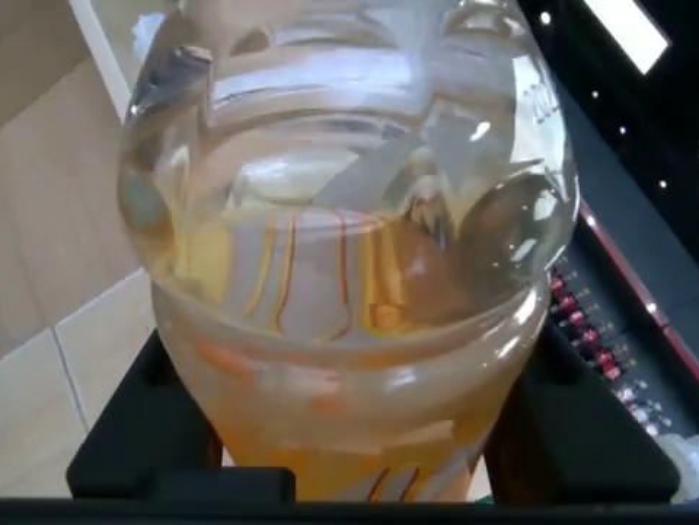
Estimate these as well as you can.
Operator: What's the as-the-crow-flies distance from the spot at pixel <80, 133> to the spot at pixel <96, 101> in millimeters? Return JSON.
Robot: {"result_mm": 79}
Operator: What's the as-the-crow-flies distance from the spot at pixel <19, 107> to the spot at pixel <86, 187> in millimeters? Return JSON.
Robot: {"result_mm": 282}
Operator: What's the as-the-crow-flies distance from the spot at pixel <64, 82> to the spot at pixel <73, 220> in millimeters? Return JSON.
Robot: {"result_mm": 330}
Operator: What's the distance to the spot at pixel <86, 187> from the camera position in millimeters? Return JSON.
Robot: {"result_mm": 979}
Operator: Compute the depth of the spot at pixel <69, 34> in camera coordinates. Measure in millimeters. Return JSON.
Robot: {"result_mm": 954}
